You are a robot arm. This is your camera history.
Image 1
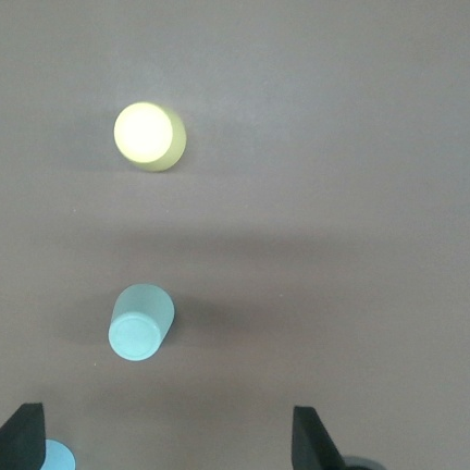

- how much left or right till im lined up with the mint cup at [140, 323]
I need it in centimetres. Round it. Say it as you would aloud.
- left five centimetres
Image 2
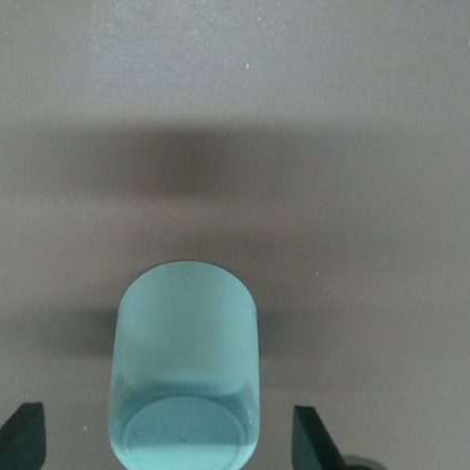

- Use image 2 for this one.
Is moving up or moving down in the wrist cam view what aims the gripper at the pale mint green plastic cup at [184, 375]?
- up
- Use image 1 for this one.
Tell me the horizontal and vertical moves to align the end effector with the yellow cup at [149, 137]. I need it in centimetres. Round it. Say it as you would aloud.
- left four centimetres, up fifteen centimetres
